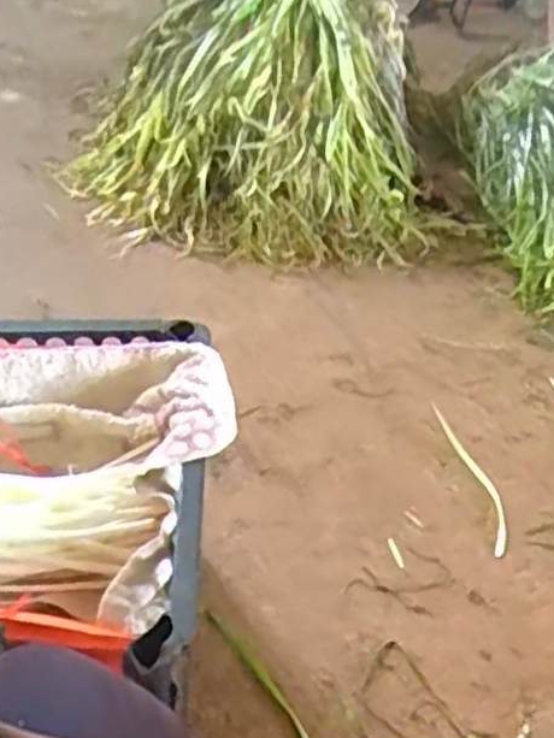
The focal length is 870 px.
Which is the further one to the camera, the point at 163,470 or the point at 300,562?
the point at 300,562

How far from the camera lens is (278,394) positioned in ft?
3.742

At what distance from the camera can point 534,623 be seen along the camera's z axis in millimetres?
853

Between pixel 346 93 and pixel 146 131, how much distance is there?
34.1 centimetres

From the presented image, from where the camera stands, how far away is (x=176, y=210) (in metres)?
1.422

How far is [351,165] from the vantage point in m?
1.475

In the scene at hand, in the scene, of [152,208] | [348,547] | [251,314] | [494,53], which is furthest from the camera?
[494,53]

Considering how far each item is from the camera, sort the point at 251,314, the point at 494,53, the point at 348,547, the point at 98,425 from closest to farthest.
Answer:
the point at 98,425, the point at 348,547, the point at 251,314, the point at 494,53

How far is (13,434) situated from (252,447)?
39.5 centimetres

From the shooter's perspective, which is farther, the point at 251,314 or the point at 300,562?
the point at 251,314

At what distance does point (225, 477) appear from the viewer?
0.996m

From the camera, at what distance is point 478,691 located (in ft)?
2.580

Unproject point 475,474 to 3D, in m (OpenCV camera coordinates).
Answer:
(0.240, 0.128, 1.037)

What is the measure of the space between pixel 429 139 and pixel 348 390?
765mm

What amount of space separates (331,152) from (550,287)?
42.2cm

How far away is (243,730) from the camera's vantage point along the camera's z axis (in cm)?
73.7

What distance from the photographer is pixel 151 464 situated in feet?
2.031

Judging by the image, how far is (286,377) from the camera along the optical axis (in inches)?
46.45

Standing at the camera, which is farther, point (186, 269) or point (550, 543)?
point (186, 269)

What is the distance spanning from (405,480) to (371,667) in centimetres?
27.7

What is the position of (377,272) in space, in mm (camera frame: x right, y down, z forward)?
(162, -154, 1409)

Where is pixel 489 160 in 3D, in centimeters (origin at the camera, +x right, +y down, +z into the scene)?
(38.8, -37.8, 161.0)

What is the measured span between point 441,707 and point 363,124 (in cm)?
102.2
